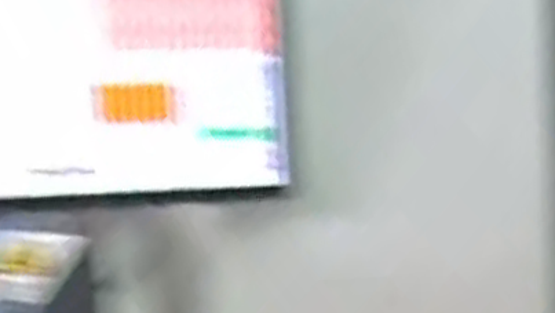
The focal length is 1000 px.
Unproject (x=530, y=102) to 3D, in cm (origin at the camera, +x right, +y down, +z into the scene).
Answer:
(25.4, -5.5, 98.3)

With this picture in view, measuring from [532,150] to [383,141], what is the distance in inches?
7.94

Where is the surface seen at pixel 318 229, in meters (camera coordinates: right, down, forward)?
(0.049, 0.085, 1.172)

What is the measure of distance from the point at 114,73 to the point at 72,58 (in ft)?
0.130

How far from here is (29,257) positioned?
177.4cm

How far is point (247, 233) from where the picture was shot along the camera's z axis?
1194 mm

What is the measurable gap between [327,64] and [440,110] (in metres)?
0.177

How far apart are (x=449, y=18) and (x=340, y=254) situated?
299mm

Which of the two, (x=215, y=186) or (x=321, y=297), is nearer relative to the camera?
(x=215, y=186)

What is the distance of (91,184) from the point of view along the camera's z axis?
97.6 centimetres

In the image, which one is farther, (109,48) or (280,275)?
(280,275)

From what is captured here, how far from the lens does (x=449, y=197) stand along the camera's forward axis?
3.512ft

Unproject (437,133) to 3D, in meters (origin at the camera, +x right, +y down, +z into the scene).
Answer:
(0.174, -0.026, 1.084)

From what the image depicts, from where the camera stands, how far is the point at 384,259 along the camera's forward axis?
1.135 m

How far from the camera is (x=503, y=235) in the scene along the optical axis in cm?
101.4

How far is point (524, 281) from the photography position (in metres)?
0.993

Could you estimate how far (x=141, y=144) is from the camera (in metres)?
0.968

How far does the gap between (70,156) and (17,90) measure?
0.076 m

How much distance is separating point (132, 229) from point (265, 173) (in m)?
0.158

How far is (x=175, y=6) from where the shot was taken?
931 mm

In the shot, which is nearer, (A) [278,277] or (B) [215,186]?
(B) [215,186]
